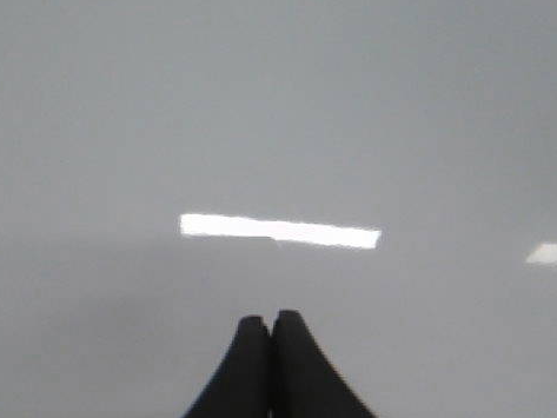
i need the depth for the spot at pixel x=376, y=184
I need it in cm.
Approximately 20.4 centimetres.

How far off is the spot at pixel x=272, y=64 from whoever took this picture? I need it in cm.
Approximately 20.6 centimetres.

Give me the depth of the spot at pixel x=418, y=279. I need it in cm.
Approximately 20.1 centimetres.

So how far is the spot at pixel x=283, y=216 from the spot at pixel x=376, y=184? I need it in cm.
Approximately 3.5 centimetres.

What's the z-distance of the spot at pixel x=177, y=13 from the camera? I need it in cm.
Approximately 20.6 centimetres.

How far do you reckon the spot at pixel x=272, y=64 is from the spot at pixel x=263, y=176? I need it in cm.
Approximately 4.0 centimetres.

